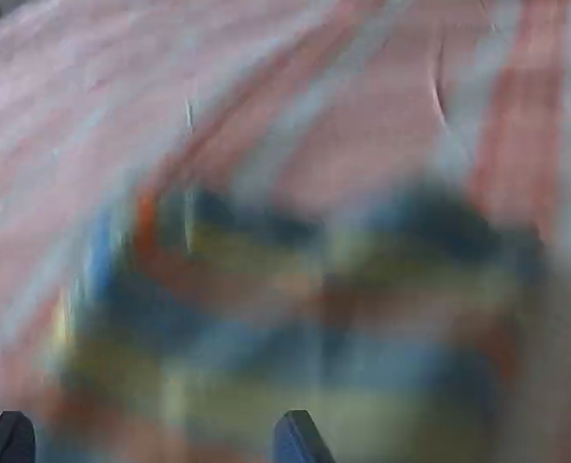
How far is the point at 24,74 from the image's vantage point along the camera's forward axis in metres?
0.583

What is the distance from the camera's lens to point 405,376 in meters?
0.207

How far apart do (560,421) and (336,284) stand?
4.71 inches

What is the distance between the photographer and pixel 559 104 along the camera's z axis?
32.5cm

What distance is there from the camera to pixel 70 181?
1.179ft

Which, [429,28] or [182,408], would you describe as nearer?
[182,408]

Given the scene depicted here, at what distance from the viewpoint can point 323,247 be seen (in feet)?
0.879

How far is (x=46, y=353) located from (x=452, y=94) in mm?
304

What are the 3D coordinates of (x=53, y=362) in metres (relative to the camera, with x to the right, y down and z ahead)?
(-0.112, 0.064, 0.236)

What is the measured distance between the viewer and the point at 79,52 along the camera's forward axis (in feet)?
1.905

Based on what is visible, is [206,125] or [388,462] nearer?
[388,462]

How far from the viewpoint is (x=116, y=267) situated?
0.271 metres

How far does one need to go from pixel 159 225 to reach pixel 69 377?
102 millimetres

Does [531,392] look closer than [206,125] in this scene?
Yes

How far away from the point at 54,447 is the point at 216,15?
492 millimetres

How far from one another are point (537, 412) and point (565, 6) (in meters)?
0.435

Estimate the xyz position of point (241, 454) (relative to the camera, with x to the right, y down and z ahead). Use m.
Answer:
(-0.014, 0.084, 0.190)

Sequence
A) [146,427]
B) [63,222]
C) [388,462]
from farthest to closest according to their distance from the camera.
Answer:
1. [63,222]
2. [146,427]
3. [388,462]

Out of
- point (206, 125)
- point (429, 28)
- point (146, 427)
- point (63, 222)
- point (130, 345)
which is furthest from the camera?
point (429, 28)

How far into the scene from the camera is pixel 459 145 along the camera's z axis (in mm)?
308

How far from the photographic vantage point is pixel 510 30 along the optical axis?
16.41 inches

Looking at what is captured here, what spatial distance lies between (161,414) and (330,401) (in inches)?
2.75

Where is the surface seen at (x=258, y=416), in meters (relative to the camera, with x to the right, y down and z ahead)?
(-0.009, 0.073, 0.203)
